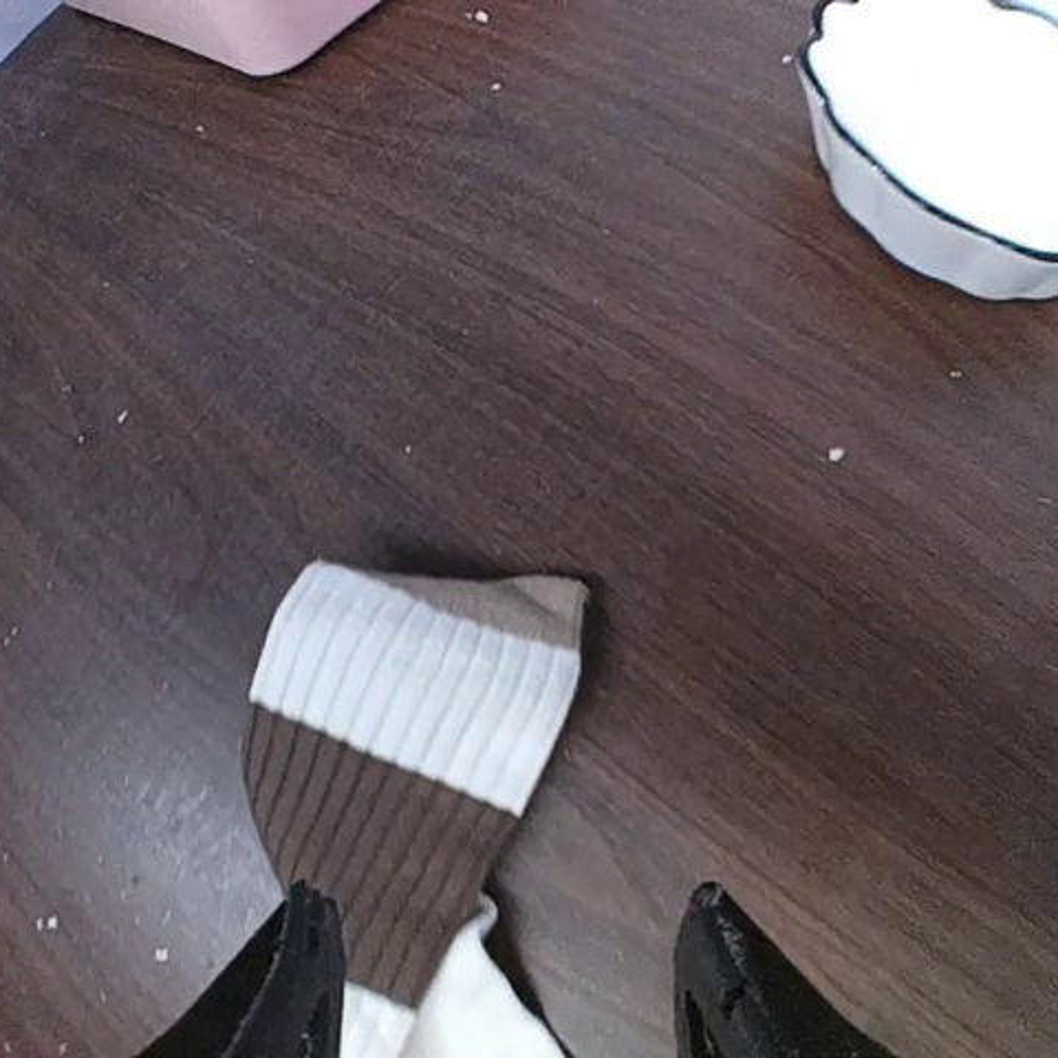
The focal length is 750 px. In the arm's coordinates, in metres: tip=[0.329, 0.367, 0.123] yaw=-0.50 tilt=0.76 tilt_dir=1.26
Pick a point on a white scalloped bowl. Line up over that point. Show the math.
White scalloped bowl: at (990, 133)
Where the gripper would land: (577, 845)
Gap right in the picture ≈ 0.165 m
Gap up in the picture ≈ 0.211 m
Picture right, in the arm's axes = (cos(yaw), sin(yaw)) = (cos(-0.50), sin(-0.50)) = (0.878, -0.479)
Picture up, in the arm's axes = (-sin(yaw), cos(yaw)) = (0.479, 0.878)
Move = gap right × picture right + gap up × picture up = 0.165 × (0.878, -0.479) + 0.211 × (0.479, 0.878) = (0.246, 0.106) m
New position = tip + move = (0.329, 0.367) + (0.246, 0.106) = (0.575, 0.473) m
Distance to move = √(0.246² + 0.106²) = 0.268 m
Already lined up (within 0.02 m)? 0.268 ≥ 0.02, so no
